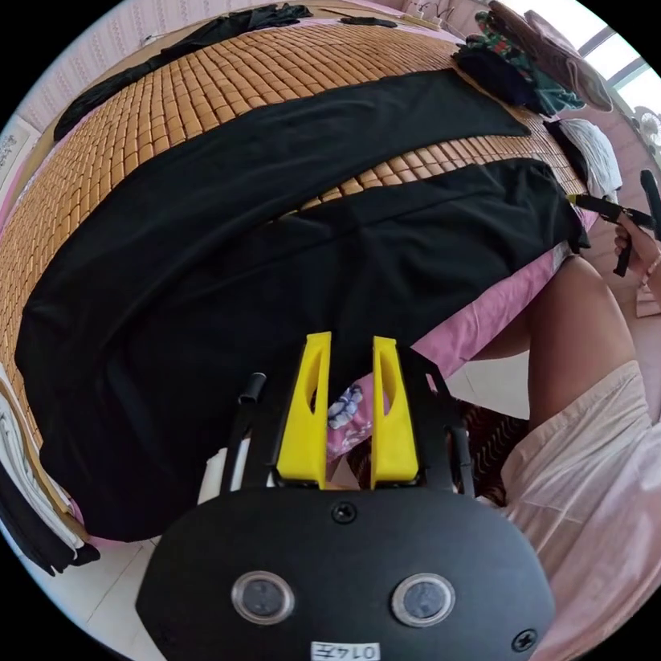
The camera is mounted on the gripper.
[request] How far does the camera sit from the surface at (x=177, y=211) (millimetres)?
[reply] 230
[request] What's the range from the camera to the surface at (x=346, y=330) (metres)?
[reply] 0.229
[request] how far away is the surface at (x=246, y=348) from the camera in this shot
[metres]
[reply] 0.220
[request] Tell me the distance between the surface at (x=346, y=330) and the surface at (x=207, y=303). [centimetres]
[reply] 15.1
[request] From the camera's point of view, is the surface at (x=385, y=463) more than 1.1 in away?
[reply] yes
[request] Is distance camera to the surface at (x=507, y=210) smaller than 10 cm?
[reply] no
